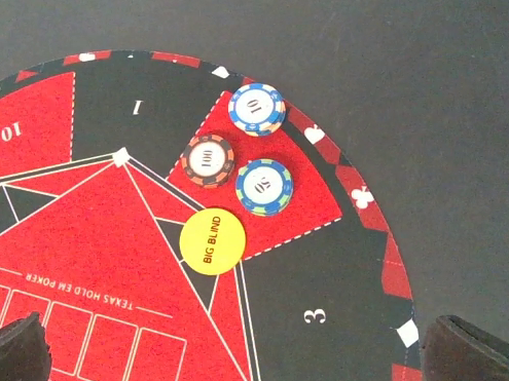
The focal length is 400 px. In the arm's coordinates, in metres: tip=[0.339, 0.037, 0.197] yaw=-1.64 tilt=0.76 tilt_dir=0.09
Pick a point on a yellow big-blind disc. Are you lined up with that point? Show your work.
Yellow big-blind disc: at (213, 238)
Spot straight below the gripper: (275, 327)
Error right in the picture ~ -0.042 m
Error up in the picture ~ 0.062 m
Picture right, in the arm's axes = (cos(yaw), sin(yaw)) = (cos(-1.64), sin(-1.64)) = (-0.069, -0.998)
Picture up, in the arm's axes = (-sin(yaw), cos(yaw)) = (0.998, -0.069)
Move = error right * picture right + error up * picture up = -0.042 * (-0.069, -0.998) + 0.062 * (0.998, -0.069) = (0.065, 0.038) m
Goal = tip + move = (0.339, 0.037) + (0.065, 0.038) = (0.404, 0.075) m
Length of the move = sqrt(0.065**2 + 0.038**2) = 0.075 m
Lined up (within 0.02 m)? 0.075 >= 0.02, so no
